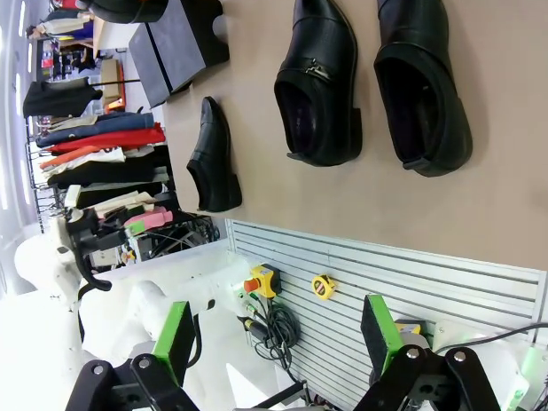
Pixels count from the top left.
Estimate the true distance between the point at (x=473, y=301) and the point at (x=250, y=400). Reply in plain English.
The distance from the point at (x=473, y=301) to the point at (x=250, y=400) is 94.8 centimeters.

i need the depth for the point at (x=59, y=114)
Reply in plain English.
The estimated depth of the point at (x=59, y=114) from the camera is 164.3 centimeters.

Determine whether the point at (x=250, y=400) is located at a distance greater than 160 centimeters from the camera.
no

